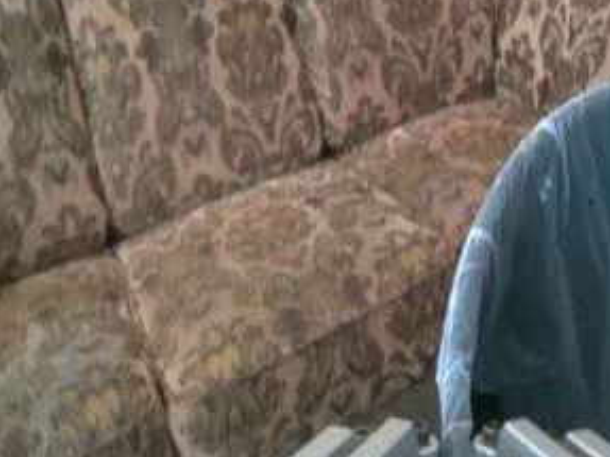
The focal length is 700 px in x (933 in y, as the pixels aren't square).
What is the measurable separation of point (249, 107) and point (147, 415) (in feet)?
2.429

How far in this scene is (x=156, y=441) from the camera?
116.2 cm

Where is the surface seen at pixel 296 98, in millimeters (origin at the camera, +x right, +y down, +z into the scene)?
(-16, -252, 1783)

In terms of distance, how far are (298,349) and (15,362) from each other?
1.628 feet

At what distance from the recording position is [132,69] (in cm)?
166.1

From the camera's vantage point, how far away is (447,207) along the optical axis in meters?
1.436

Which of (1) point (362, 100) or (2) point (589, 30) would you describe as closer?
(2) point (589, 30)

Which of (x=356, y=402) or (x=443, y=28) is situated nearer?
(x=356, y=402)

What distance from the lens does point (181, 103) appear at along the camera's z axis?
5.550ft

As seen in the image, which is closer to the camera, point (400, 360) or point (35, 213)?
point (400, 360)

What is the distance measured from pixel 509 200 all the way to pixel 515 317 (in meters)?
0.033

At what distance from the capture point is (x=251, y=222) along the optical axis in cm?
153.7

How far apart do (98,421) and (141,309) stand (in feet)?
0.965

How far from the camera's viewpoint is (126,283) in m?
1.516

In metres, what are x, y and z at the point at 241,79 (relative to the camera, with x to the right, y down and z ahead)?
(-0.150, -0.278, 1.732)

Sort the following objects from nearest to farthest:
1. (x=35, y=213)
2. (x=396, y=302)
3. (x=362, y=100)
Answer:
(x=396, y=302)
(x=35, y=213)
(x=362, y=100)

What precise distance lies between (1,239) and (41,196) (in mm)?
102

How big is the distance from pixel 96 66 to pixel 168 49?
16.0 centimetres

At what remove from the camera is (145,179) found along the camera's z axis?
5.515 ft

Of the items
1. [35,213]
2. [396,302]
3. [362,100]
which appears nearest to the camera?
[396,302]

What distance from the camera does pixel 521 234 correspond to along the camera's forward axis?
22.4cm

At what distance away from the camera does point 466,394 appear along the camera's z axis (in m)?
0.189

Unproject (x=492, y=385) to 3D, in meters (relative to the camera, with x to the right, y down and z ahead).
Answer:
(0.063, 0.040, 0.228)
